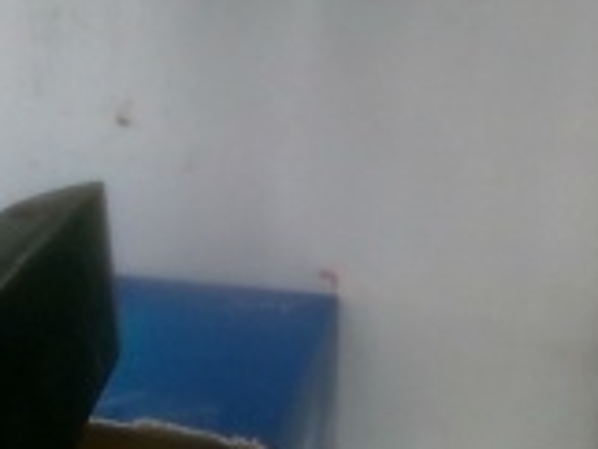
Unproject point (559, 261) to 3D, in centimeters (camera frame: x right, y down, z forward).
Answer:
(13.2, 1.9, 40.3)

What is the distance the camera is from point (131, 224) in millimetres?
442

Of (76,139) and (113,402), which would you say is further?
(76,139)

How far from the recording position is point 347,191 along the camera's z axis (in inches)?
16.33

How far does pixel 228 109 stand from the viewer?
41.7cm

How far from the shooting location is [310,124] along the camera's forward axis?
41.0 centimetres

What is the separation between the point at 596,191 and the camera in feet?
1.286

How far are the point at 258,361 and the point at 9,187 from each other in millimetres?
195

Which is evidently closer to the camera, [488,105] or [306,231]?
[488,105]

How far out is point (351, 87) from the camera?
0.402 metres

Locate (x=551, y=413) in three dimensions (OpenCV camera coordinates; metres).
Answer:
(0.134, 0.100, 0.422)

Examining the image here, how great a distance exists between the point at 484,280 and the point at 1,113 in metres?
0.272

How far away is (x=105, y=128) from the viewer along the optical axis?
43.2 cm

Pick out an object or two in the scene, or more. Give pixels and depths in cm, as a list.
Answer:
- box (161, 372): 32.7 cm

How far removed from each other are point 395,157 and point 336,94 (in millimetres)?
44

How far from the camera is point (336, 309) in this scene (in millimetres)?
424

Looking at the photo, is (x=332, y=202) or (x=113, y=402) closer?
(x=113, y=402)

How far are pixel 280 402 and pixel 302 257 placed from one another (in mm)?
131
